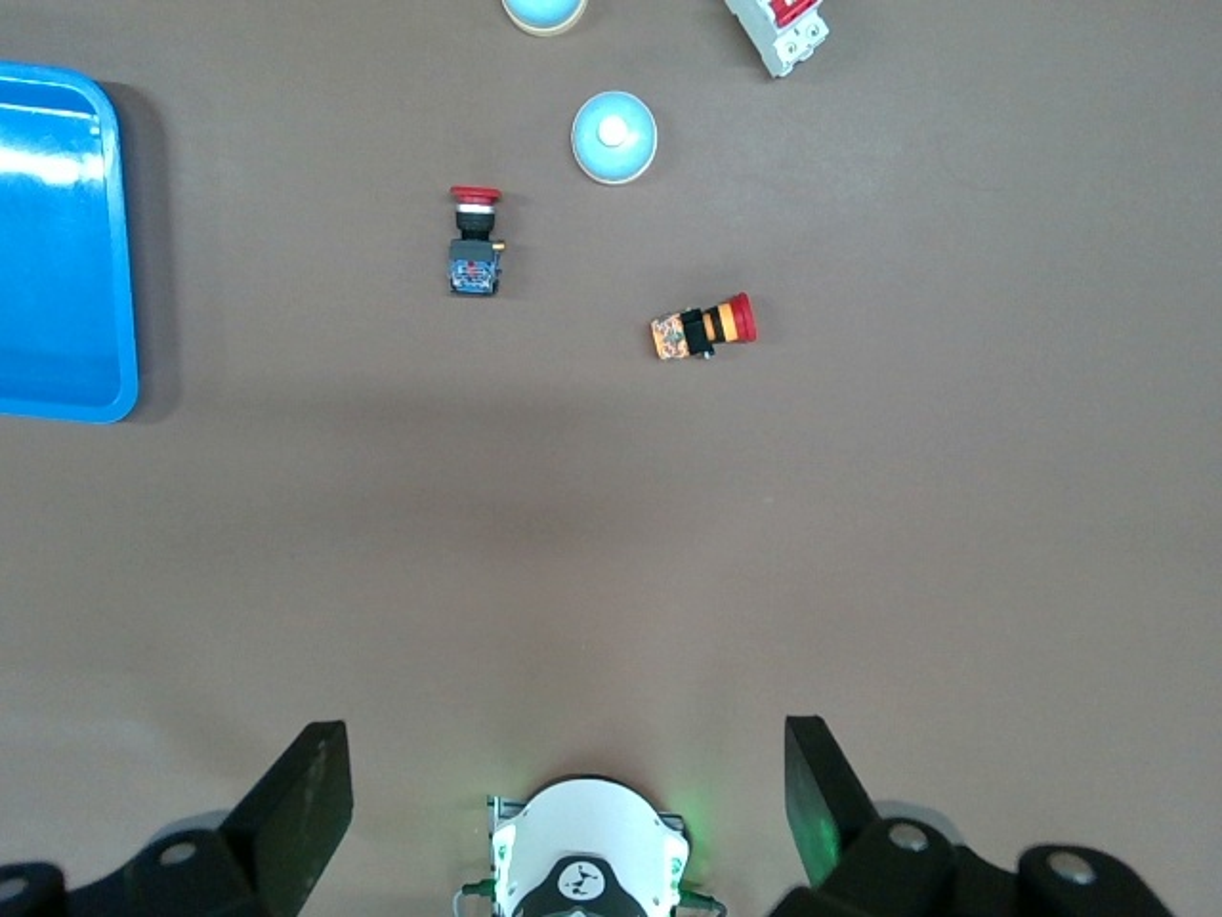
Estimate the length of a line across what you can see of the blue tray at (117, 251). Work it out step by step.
Actual size ≈ 26.2 cm
Edge pixels: (70, 71), (70, 421)
Size in pixels = 421 − 71 = 350 px
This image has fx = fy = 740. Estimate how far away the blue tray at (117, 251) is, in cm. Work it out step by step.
Depth = focal length × actual size / size in pixels = 740 × 26.2 / 350 = 55.4 cm
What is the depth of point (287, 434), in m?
0.624
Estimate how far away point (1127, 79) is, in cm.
52.8
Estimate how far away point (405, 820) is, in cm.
72.0
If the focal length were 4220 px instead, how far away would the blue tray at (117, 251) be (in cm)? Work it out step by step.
Depth = focal length × actual size / size in pixels = 4220 × 26.2 / 350 = 315.9 cm
